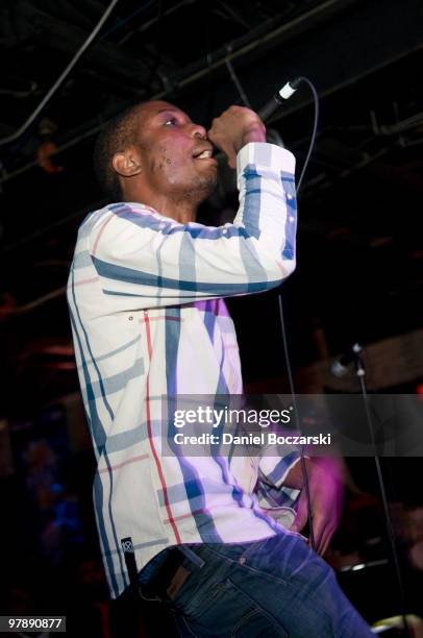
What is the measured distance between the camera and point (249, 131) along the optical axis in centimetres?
144

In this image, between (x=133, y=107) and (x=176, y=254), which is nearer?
(x=176, y=254)

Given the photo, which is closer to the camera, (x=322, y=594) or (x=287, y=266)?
(x=322, y=594)

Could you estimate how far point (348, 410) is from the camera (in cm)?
291

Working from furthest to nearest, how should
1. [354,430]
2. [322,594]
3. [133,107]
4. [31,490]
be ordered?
1. [31,490]
2. [354,430]
3. [133,107]
4. [322,594]

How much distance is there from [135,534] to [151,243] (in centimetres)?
54

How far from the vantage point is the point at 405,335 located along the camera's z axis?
781 cm

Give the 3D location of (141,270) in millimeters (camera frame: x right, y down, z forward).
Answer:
(-137, -94, 1303)

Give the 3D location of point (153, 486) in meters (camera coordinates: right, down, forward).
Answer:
(-0.10, 0.30, 1.20)

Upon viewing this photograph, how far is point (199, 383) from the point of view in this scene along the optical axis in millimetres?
1277

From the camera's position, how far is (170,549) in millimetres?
1163

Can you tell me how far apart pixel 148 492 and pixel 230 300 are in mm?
5904

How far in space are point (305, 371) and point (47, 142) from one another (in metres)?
5.58

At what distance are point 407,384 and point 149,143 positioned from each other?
21.9 ft

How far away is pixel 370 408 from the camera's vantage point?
2914 mm

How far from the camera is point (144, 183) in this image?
165 cm

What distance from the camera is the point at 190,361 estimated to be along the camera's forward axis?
129 cm

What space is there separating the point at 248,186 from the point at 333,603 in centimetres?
79

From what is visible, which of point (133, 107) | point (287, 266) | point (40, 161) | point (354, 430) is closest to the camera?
point (287, 266)

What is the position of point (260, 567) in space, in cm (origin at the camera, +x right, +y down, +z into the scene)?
(8, 41, 111)

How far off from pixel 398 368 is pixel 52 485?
17.3ft

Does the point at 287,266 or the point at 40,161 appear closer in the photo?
the point at 287,266

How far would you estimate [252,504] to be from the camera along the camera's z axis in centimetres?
122
